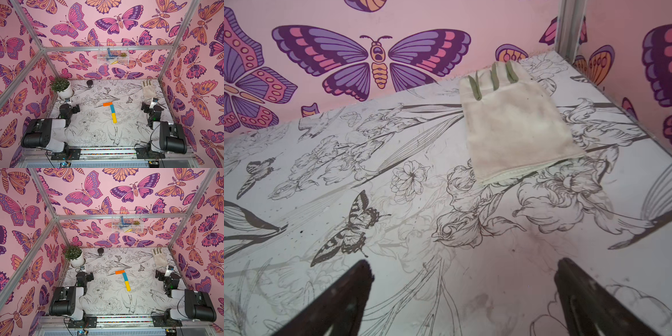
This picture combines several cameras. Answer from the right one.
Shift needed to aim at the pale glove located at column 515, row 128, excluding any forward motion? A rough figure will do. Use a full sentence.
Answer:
Before approaching the pale glove located at column 515, row 128, the arm must first move 0.07 m right and 0.00 m up.
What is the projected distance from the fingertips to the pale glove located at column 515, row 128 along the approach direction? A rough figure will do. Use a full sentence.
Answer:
Measured along the approach axis, the fingertips are short of the pale glove located at column 515, row 128 by 0.20 m.
